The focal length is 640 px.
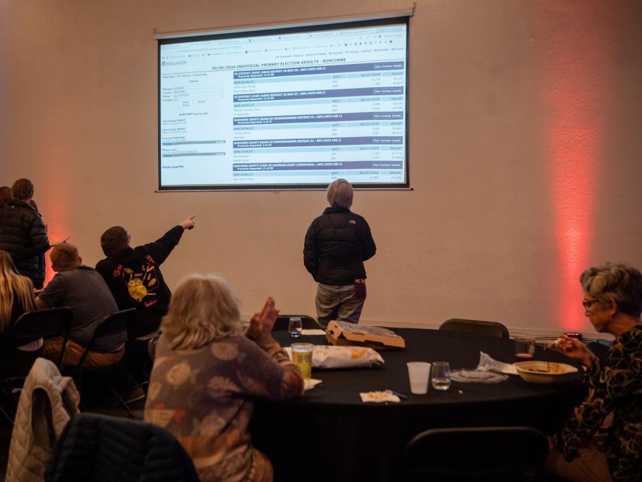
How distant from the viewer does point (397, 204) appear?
5.52 m

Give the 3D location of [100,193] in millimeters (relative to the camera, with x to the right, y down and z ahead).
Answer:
(-2175, -471, 6364)

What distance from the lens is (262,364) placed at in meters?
1.95

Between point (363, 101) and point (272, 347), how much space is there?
3.69 m

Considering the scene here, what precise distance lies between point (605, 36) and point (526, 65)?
612 millimetres

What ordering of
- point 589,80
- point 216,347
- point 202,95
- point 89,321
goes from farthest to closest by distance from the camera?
point 202,95, point 589,80, point 89,321, point 216,347

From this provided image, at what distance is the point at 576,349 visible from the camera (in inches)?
91.4

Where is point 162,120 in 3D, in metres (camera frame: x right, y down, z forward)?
(-1.50, -1.14, 6.10)

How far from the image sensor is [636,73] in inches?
195

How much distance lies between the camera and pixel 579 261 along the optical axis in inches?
201

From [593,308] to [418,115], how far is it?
3398 millimetres

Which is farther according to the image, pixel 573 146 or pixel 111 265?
pixel 573 146

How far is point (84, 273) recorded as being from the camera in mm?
3871

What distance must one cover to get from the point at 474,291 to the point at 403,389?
3.30 m

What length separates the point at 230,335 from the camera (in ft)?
6.46

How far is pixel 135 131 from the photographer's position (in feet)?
20.4

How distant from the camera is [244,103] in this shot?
19.2 feet

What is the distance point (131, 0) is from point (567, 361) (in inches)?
211

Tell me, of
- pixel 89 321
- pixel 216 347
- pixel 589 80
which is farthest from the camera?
pixel 589 80

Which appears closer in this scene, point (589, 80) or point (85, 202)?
point (589, 80)

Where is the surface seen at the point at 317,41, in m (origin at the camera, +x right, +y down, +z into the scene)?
(-0.03, -1.75, 5.67)

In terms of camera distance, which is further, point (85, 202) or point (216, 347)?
point (85, 202)

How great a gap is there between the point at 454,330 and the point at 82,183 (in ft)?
14.1
